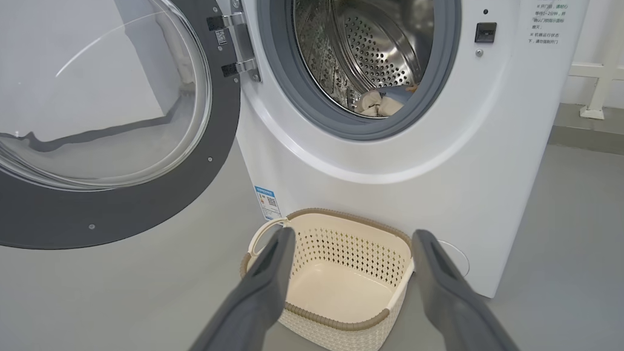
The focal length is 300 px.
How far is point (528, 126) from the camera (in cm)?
33.7
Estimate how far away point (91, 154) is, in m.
0.38
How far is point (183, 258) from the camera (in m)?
0.70
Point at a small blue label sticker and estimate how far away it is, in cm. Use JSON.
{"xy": [267, 202], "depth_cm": 71.5}
